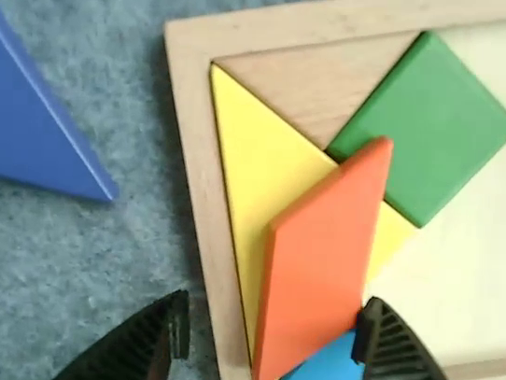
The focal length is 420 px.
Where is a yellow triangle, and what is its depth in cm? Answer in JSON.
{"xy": [259, 159], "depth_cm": 10.5}
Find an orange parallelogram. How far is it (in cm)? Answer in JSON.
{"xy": [319, 262], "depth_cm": 10.8}
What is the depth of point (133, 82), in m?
0.108
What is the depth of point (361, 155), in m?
0.102
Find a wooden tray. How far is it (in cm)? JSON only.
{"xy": [189, 140], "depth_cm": 10.4}
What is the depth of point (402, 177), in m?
0.108
